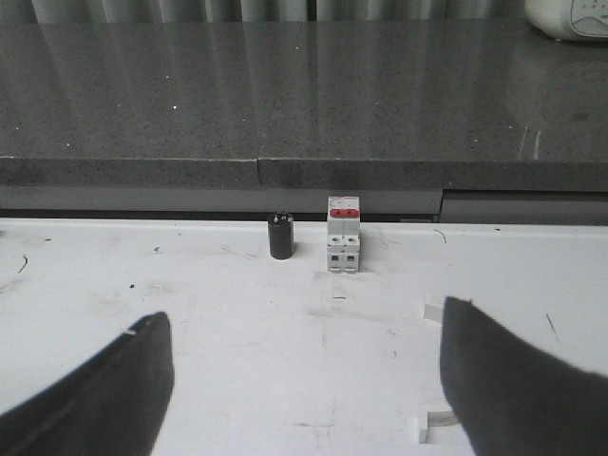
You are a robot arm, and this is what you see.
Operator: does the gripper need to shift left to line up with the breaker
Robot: no
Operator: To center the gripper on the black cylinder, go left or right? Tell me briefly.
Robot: For the black cylinder, it's left.
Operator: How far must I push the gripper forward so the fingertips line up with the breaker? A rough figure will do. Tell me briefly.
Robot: The breaker is 0.38 m ahead.
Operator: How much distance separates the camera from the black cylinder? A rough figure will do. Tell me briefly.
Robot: Roughly 0.53 m.
